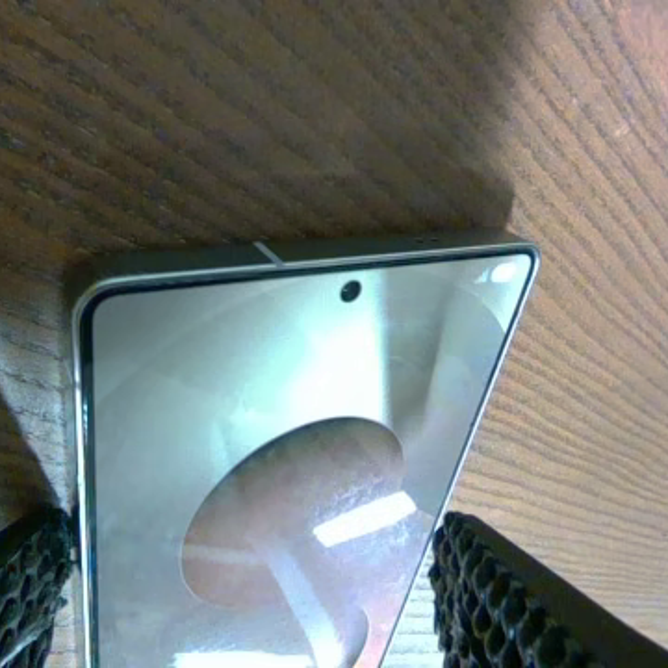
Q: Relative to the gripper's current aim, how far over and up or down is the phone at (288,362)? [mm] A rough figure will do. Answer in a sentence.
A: The planar move that aligns the end effector with the phone is 7 millimetres to the right and 28 millimetres up.
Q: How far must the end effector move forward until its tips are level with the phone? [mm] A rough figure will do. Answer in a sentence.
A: The gripper's remaining advance to be level with the phone is 9 millimetres.
